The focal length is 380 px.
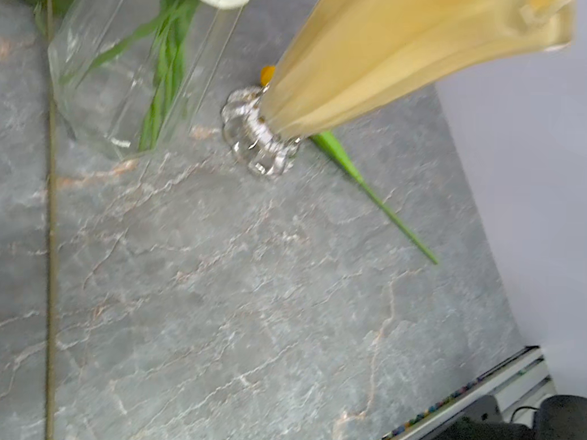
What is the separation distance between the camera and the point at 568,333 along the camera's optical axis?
2.251 ft

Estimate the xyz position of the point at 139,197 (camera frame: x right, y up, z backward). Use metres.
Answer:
(-0.120, 0.017, -0.281)

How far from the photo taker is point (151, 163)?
29.9 cm

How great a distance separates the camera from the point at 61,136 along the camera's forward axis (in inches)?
9.91

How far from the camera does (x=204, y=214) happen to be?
31.9cm

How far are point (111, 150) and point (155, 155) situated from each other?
0.138 ft

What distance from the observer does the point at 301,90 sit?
0.317 metres

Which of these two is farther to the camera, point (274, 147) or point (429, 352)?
point (429, 352)

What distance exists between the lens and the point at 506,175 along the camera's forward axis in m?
0.738

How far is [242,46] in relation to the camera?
1.387 ft

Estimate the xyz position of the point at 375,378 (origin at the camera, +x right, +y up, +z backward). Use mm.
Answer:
(79, -151, -405)

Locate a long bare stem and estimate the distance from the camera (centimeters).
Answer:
[53, 266], 22.0 centimeters

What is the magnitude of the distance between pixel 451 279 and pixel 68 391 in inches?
19.93

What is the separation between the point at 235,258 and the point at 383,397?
209 millimetres

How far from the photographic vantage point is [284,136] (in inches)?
14.28

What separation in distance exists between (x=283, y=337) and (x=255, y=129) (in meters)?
0.182

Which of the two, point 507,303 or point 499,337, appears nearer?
point 499,337

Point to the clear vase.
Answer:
(126, 62)

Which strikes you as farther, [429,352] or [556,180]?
[556,180]
